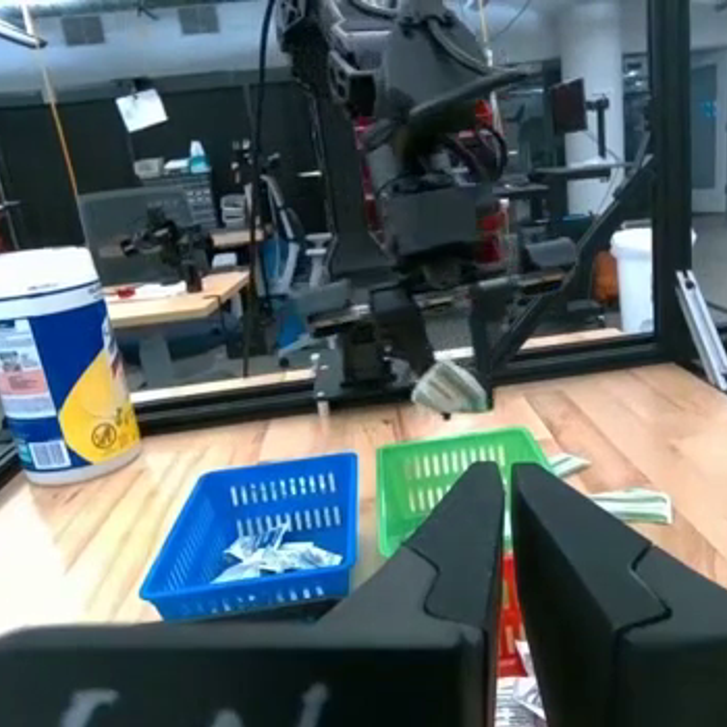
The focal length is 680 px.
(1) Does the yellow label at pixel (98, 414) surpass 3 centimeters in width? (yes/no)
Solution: yes
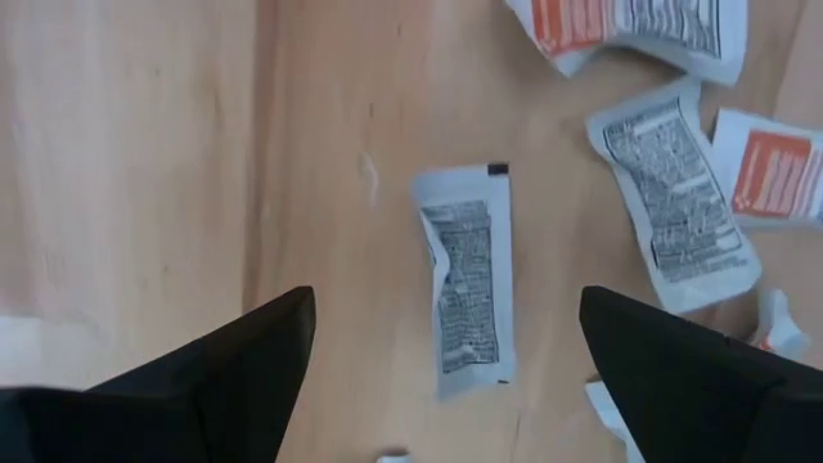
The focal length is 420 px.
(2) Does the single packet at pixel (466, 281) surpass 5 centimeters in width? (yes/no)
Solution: no
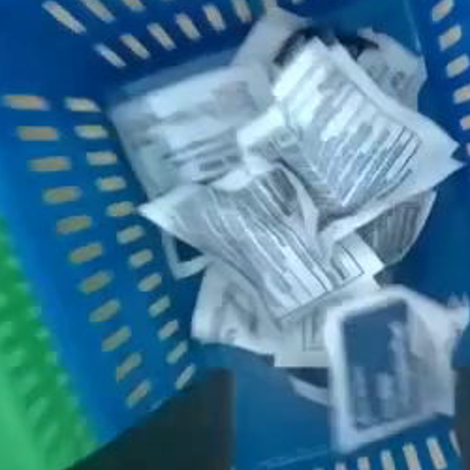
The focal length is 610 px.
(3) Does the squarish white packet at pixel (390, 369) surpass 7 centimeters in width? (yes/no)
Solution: no
